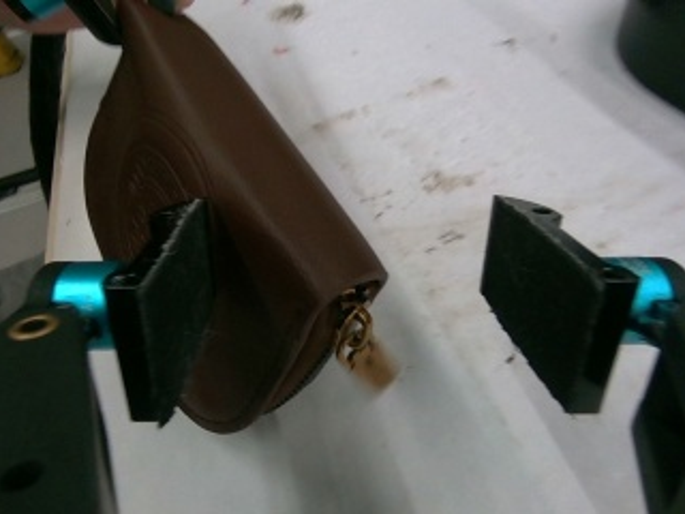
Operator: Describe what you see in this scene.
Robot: A brown leather-look case with a gold zipper pull is held at an angle above a white, smudged surface. The black jaws of a gripper with bright blue parts are at the left and right, and part of a dark round object shows in the upper right corner.
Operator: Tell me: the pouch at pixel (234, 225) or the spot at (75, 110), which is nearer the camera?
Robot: Of the pouch at pixel (234, 225) and the spot at (75, 110), the one in front from the camera's view is the pouch at pixel (234, 225).
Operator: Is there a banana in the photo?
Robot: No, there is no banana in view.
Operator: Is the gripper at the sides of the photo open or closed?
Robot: It is open.
